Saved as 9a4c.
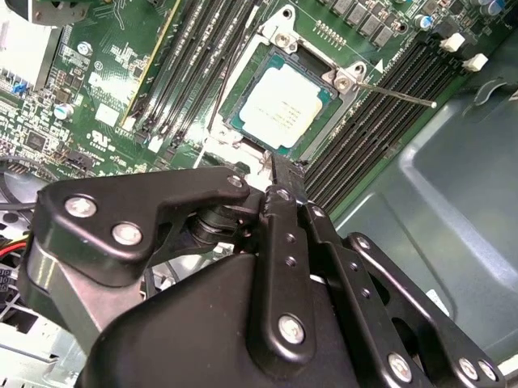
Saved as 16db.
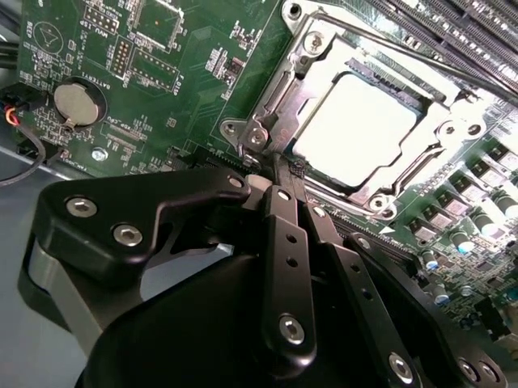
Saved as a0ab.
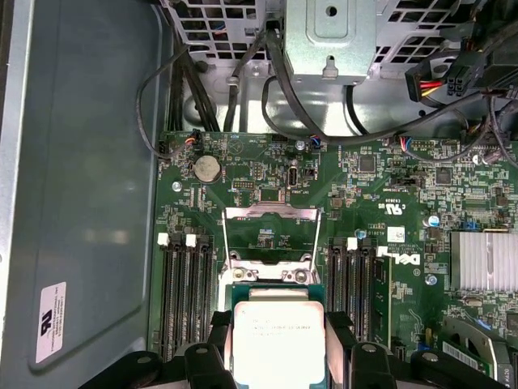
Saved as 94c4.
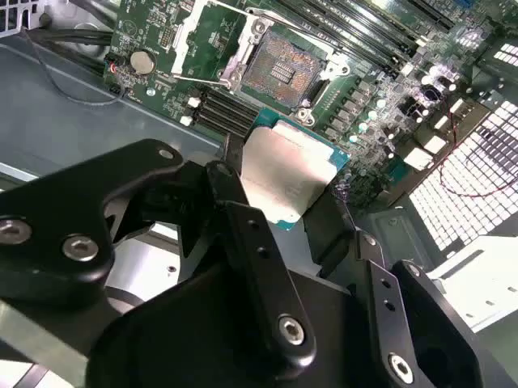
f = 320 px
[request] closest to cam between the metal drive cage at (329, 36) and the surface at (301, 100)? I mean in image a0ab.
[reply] metal drive cage at (329, 36)
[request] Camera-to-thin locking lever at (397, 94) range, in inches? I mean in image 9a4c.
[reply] 6.3
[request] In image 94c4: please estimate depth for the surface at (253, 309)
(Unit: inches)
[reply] 2.5
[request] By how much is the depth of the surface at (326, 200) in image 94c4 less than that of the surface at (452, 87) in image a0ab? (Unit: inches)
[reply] 0.9
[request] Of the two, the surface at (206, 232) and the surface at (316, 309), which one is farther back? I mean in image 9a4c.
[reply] surface at (206, 232)
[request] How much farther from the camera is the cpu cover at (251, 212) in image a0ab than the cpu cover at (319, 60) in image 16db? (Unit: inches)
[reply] 4.4
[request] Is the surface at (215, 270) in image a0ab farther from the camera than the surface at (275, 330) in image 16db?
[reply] Yes
